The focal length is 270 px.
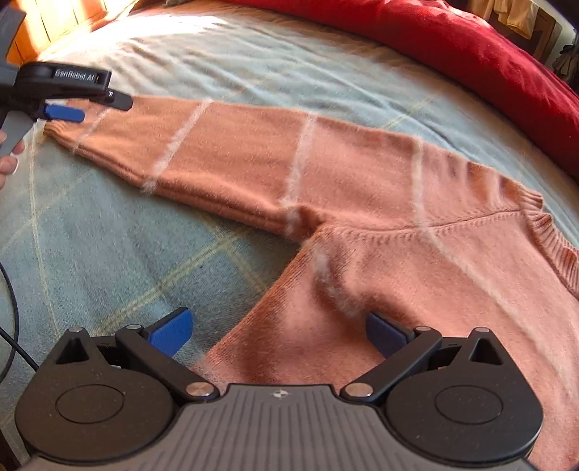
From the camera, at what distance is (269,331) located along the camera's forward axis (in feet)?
0.472

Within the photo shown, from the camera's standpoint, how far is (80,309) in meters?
0.156

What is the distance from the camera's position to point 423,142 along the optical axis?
22.1 cm

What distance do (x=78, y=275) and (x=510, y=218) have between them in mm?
384

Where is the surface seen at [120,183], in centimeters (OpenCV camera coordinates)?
(-14.4, -5.8, 20.6)

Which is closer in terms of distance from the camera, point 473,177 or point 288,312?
point 288,312

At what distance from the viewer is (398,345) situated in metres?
0.096

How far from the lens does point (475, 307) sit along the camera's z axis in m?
0.151

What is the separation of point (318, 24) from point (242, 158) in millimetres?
457

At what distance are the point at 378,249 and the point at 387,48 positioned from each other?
1.454ft

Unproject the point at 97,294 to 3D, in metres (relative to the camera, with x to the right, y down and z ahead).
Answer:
(-0.134, 0.033, 0.162)

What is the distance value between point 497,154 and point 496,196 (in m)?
0.099

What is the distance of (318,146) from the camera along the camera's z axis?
218mm

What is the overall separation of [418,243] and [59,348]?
208 mm

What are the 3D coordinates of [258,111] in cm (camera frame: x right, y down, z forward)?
(-2.2, -13.7, 24.3)

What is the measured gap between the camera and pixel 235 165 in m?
0.205

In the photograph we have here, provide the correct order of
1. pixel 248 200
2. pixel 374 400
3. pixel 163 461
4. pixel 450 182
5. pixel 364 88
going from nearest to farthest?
pixel 163 461
pixel 374 400
pixel 248 200
pixel 450 182
pixel 364 88

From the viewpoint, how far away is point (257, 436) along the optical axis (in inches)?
1.73

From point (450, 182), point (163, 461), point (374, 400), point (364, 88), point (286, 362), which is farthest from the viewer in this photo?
point (364, 88)

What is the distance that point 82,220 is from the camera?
0.190 m

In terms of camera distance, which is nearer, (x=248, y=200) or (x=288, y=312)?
(x=288, y=312)

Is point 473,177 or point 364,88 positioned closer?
point 473,177

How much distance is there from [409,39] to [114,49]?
0.590m
